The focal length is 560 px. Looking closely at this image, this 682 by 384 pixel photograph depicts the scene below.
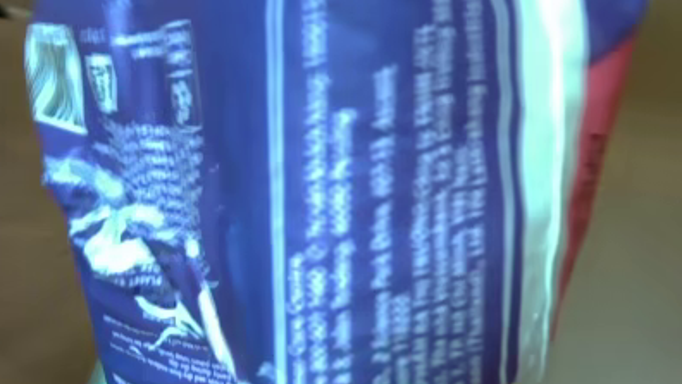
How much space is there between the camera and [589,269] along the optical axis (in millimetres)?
417

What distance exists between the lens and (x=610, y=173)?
1.479 ft

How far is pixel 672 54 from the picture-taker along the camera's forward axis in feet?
1.312

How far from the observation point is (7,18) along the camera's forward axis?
0.838 m

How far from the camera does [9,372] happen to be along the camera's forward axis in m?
0.531

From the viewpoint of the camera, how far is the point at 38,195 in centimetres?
63.5

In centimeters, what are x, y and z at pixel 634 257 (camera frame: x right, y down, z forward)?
(22.9, 5.1, 41.0)

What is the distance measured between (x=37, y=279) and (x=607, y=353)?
52.3 cm

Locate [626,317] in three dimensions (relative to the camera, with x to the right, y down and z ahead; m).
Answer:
(0.212, 0.093, 0.391)

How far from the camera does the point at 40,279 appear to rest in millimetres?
575

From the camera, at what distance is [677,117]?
17.53 inches

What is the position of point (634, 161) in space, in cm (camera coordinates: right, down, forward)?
(25.1, -2.6, 45.0)

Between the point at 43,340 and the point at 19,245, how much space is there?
0.393 feet

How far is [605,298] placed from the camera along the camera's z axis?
1.321ft
